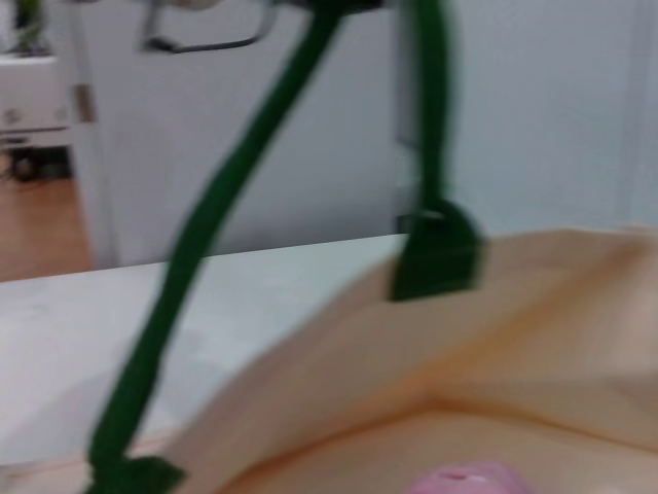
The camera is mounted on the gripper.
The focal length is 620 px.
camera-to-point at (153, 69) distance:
27 inches
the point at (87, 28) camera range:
26 inches
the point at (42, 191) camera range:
131 inches
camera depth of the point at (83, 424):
17 inches
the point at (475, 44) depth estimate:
25 inches
